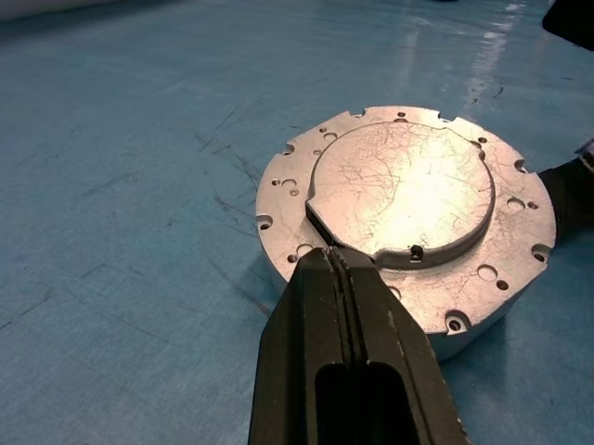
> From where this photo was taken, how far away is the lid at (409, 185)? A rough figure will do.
12 cm
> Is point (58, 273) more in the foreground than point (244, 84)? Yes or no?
yes
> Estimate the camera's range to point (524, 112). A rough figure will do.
28 cm
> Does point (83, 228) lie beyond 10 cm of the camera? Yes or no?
yes
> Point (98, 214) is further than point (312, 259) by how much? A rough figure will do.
8 cm
